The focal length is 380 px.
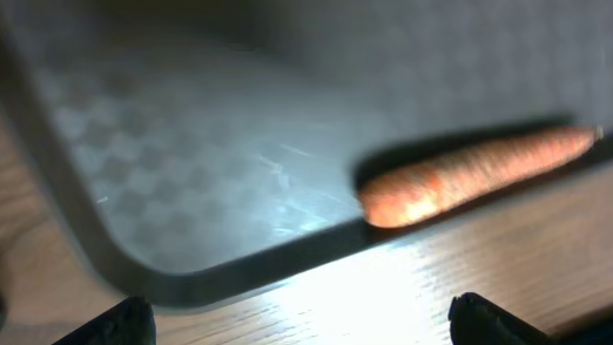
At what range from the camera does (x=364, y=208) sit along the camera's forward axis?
7.45 inches

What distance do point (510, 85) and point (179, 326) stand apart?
217 mm

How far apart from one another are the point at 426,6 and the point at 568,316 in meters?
0.222

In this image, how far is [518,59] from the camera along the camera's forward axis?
0.192 metres

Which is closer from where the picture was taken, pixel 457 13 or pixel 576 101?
pixel 457 13

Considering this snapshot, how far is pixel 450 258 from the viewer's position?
8.75 inches

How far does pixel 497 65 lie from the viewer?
7.51 inches

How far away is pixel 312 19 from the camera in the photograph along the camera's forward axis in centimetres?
17.1

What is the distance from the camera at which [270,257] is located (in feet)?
0.653

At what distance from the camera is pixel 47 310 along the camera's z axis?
19.0cm

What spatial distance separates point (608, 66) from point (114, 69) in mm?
244

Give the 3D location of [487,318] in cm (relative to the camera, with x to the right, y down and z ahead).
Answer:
(3.8, 3.1, 8.0)

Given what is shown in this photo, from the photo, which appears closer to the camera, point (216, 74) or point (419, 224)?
point (216, 74)

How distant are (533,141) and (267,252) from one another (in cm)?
14.7

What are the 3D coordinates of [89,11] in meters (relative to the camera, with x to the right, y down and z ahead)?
(-0.089, -0.067, 0.156)

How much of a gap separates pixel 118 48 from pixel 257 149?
7.4 cm

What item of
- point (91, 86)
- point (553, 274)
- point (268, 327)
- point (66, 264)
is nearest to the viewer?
point (91, 86)

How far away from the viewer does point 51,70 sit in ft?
0.522

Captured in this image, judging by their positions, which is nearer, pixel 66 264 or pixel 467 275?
pixel 66 264

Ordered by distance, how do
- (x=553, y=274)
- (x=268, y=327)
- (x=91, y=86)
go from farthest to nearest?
(x=553, y=274)
(x=268, y=327)
(x=91, y=86)

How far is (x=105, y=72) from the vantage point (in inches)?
6.42

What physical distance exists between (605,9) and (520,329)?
0.195 m

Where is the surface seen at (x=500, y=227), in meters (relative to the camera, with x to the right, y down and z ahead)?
(0.112, 0.032, 0.221)
